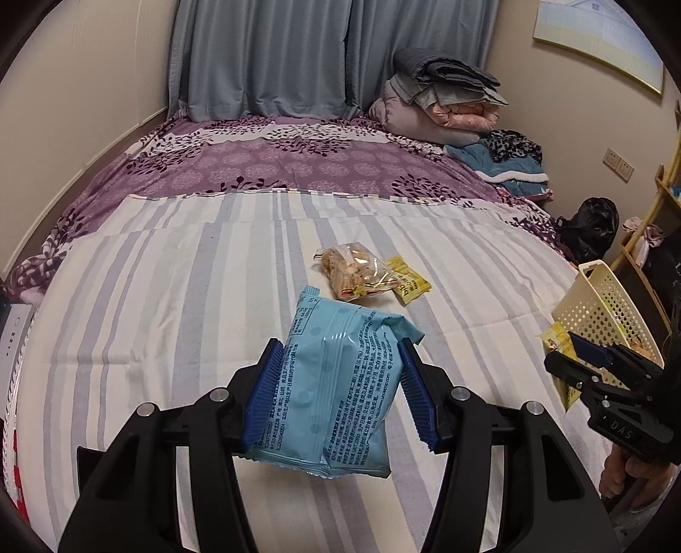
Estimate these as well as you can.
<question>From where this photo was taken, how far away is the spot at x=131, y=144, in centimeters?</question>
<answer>Approx. 70.2 cm</answer>
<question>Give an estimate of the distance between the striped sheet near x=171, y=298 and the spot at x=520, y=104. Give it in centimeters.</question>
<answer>Approx. 184.3 cm</answer>
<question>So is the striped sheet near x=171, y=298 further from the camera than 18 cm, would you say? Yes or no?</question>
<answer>Yes</answer>
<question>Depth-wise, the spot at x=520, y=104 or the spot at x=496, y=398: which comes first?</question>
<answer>The spot at x=496, y=398</answer>
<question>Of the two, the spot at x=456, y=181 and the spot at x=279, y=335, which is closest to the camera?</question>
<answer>The spot at x=279, y=335</answer>
